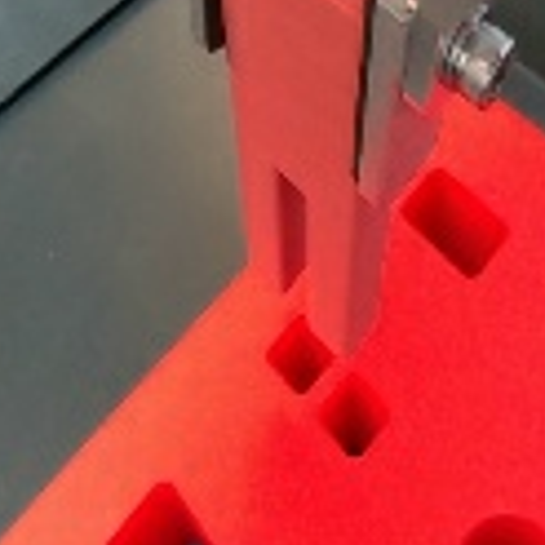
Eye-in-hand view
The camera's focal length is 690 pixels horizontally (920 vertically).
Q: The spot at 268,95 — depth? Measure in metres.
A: 0.148
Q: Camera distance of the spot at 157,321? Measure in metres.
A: 0.312
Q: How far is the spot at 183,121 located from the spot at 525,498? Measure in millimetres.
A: 222
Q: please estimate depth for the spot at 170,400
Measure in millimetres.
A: 239
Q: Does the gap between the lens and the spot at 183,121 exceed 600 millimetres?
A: No.
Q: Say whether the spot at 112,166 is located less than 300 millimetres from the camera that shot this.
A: No.
